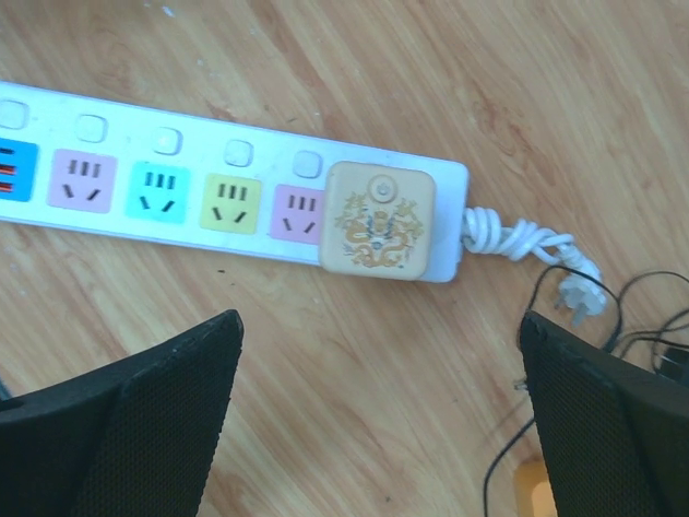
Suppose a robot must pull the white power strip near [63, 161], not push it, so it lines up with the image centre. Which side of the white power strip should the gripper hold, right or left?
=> right
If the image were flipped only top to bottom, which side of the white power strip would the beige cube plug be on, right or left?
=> right
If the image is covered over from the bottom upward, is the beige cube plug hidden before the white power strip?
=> yes
